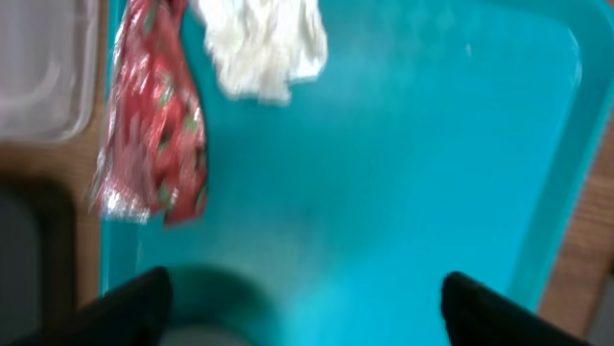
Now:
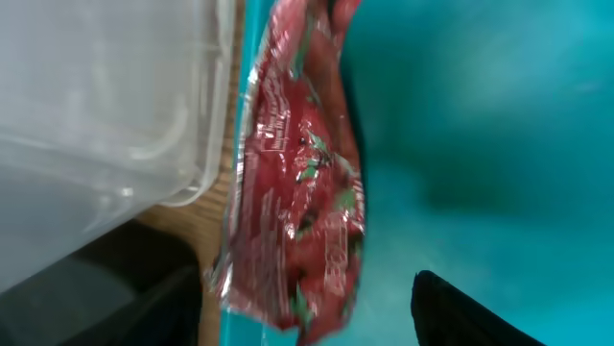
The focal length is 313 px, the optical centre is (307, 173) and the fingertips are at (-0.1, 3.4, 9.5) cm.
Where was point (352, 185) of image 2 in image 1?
[194, 111]
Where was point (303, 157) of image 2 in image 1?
[158, 88]
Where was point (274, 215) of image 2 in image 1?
[140, 132]
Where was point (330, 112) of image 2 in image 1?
[173, 62]
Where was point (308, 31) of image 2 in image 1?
[156, 10]
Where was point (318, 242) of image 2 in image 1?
[173, 152]
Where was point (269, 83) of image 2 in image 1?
[130, 39]
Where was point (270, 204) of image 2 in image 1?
[136, 123]
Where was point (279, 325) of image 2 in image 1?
[150, 208]
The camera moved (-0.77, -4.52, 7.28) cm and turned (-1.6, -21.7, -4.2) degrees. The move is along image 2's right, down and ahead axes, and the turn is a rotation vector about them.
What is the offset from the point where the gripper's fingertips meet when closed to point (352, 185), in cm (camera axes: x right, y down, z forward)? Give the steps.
Match in image 1: (194, 111)
Lens distortion: small
Without the rotation = (194, 111) rotated by (1.6, 21.7, 4.2) degrees = (322, 102)
Disparity in y = 102 - 185 = -83 px
Pixels from centre = 102 - 173 = -71 px
Depth = (focal length * move down - pixels from centre * move ahead) / disparity = (313 * (-4.52) - (-71) * 7.28) / (-83) = (-1414.76 - (-516.88)) / (-83) = -897.88 / (-83) = 10.8 cm
Right of the camera = (x - centre x) * depth / focal length = (352 - 307) * 10.8 / 313 = 1.6 cm
Down from the camera = (y - centre y) * depth / focal length = (185 - 173) * 10.8 / 313 = 0.4 cm
Offset = (right, down, depth) - fingertips = (1.6, 0.4, 10.8) - (-0.1, 3.4, 9.5) = (1.7, -3.0, 1.3) cm
Would closing now pinch that exact spot? no
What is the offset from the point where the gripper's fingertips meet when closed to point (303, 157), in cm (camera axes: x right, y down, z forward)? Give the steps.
Match in image 1: (158, 88)
Lens distortion: small
Without the rotation = (158, 88) rotated by (1.6, 21.7, 4.2) degrees = (292, 81)
Disparity in y = 81 - 157 = -76 px
Pixels from centre = 81 - 173 = -92 px
Depth = (focal length * move down - pixels from centre * move ahead) / disparity = (313 * (-4.52) - (-92) * 7.28) / (-76) = (-1414.76 - (-669.76)) / (-76) = -745 / (-76) = 9.8 cm
Right of the camera = (x - centre x) * depth / focal length = (303 - 307) * 9.8 / 313 = -0.1 cm
Down from the camera = (y - centre y) * depth / focal length = (157 - 173) * 9.8 / 313 = -0.5 cm
Offset = (right, down, depth) - fingertips = (-0.1, -0.5, 9.8) - (-0.1, 3.4, 9.5) = (0.0, -3.9, 0.3) cm
Would closing now pinch that exact spot? no
